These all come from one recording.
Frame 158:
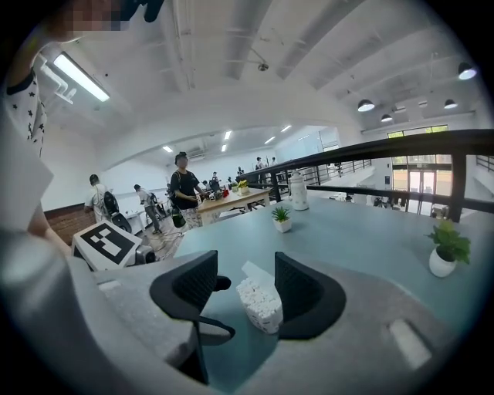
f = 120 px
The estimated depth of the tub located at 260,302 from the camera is 0.11 meters.
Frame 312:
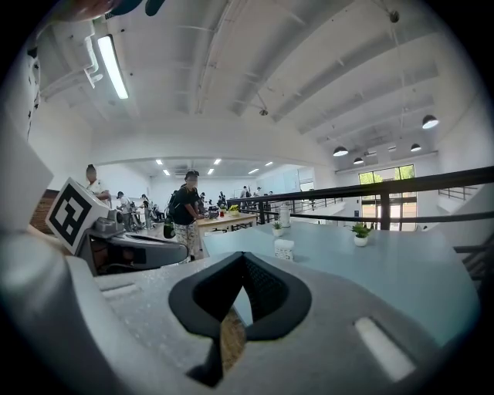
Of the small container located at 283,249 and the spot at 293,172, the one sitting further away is the spot at 293,172.
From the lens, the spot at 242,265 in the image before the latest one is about 0.29 meters away.
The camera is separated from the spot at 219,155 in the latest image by 3.02 meters.
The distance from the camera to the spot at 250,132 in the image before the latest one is 4.77 meters.
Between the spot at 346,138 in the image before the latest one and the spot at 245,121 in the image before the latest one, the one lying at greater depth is the spot at 346,138 in the image before the latest one.
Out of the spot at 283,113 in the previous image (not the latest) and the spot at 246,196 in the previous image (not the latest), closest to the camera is the spot at 246,196 in the previous image (not the latest).
